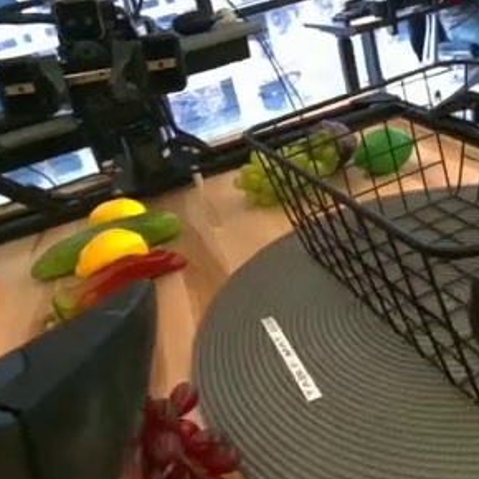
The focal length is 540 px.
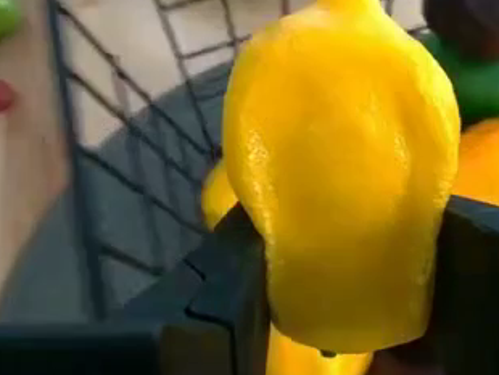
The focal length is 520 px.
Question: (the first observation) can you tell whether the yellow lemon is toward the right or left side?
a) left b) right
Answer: a

